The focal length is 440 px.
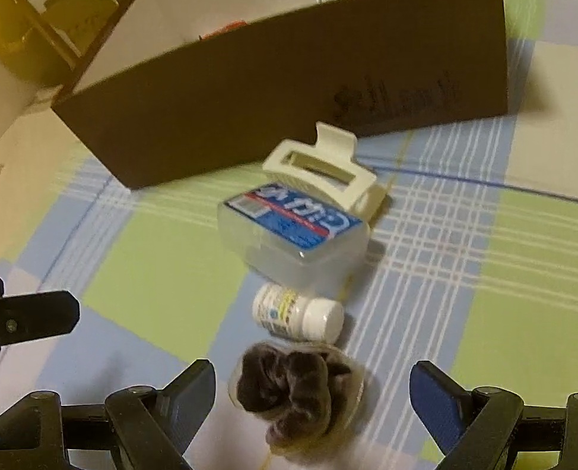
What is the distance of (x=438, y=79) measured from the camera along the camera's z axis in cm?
26.9

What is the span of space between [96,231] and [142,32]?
220mm

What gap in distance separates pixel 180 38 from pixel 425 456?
0.505 m

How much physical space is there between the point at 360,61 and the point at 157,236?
20.5 cm

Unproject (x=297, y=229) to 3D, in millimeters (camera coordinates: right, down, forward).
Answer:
(5, -3, 242)

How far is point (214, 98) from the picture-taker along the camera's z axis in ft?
0.985

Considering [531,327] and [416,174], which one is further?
[416,174]

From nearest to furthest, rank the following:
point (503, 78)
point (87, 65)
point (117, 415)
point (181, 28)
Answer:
point (117, 415) → point (503, 78) → point (87, 65) → point (181, 28)

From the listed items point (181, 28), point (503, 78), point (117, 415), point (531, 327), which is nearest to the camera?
point (117, 415)

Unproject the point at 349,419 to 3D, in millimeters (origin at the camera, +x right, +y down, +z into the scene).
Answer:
(29, 89, 200)

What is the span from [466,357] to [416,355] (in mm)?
27

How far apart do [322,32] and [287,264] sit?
140 millimetres

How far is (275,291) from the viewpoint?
0.246m

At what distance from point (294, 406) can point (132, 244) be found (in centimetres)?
22.2

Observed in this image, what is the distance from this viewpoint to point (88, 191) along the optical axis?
0.432 meters

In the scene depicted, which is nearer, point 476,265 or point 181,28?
point 476,265

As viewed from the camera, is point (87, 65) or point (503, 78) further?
point (87, 65)

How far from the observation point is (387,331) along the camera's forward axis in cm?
23.7

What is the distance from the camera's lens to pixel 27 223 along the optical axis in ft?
1.500

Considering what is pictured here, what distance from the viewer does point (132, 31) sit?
416 millimetres

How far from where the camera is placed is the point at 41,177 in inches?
42.61

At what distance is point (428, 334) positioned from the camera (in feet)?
0.744

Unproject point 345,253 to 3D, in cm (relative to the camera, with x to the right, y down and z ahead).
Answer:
(3.1, 1.0, 24.4)
